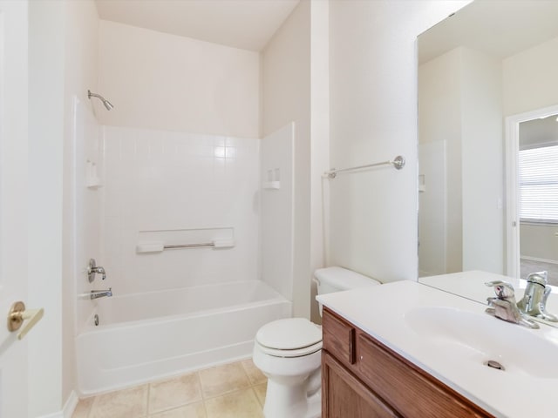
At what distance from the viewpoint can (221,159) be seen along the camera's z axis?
104 inches

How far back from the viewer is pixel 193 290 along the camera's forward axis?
8.24 feet

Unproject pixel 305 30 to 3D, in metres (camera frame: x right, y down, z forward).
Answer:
(0.20, -1.34, 1.95)

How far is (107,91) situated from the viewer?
7.47 feet

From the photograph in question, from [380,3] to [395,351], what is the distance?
5.67ft

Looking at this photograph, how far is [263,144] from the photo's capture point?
2.70m

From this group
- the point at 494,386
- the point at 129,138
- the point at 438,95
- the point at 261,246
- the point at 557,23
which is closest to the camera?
the point at 494,386

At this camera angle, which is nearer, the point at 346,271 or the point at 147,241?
the point at 346,271

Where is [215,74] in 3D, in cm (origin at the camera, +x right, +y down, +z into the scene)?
(-64, -136, 263)

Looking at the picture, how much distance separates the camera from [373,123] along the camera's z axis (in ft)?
4.99

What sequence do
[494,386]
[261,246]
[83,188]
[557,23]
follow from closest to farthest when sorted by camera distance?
[494,386] < [557,23] < [83,188] < [261,246]

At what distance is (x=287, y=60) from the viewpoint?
2217 millimetres

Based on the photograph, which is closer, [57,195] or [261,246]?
[57,195]

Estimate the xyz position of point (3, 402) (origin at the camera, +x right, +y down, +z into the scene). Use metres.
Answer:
(-0.61, 0.43, 0.58)

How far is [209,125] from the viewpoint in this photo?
2.62m

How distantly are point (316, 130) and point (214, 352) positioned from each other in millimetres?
1779

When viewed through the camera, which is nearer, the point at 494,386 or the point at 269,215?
the point at 494,386

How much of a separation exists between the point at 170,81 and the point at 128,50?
1.31 feet

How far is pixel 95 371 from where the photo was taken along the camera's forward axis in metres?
1.64

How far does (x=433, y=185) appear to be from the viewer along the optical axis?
1.19 m

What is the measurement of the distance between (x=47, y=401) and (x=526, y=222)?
2.33 metres

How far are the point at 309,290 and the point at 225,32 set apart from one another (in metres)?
2.39

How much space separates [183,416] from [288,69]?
8.28 feet
